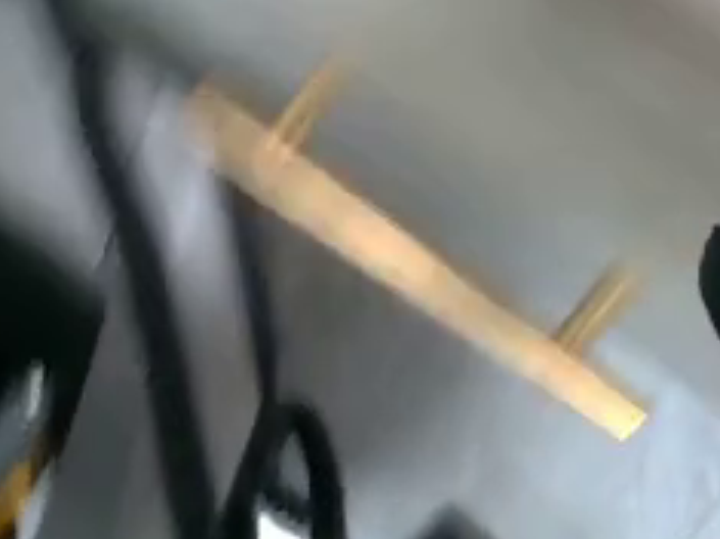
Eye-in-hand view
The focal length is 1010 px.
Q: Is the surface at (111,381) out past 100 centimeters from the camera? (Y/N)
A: N
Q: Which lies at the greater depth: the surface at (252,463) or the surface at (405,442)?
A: The surface at (405,442)
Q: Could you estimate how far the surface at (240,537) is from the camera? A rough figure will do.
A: About 49 centimeters
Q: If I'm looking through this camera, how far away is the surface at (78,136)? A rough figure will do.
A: About 45 centimeters
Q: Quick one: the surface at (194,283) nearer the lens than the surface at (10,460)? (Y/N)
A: Y
